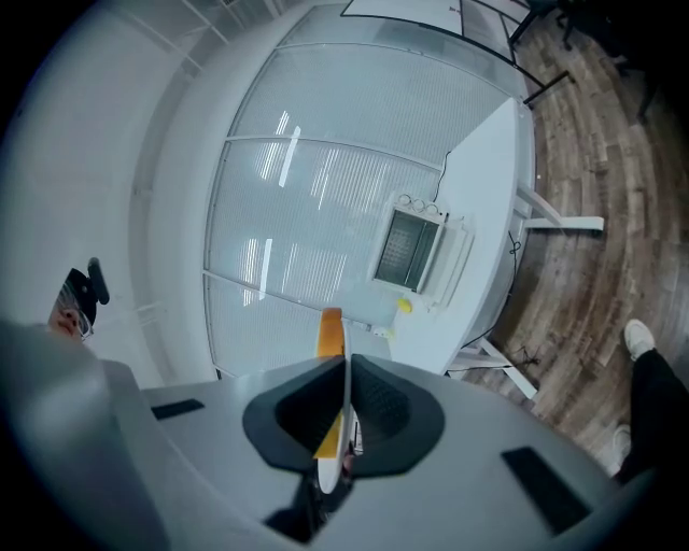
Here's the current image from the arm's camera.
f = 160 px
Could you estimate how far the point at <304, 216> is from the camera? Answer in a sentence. Measured from the camera, the point at <304, 216> is 0.976 m away.
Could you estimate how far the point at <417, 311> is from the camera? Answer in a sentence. Measured from the camera, the point at <417, 311> is 0.752 m away.
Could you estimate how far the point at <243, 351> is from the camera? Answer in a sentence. Measured from the camera, the point at <243, 351> is 1.300 m away.
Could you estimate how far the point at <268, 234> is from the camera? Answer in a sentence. Measured from the camera, the point at <268, 234> is 1.027 m away.
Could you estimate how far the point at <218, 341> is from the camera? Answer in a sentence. Measured from the camera, the point at <218, 341> is 1.330 m away.
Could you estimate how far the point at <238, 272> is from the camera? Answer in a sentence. Measured from the camera, the point at <238, 272> is 1.123 m away.
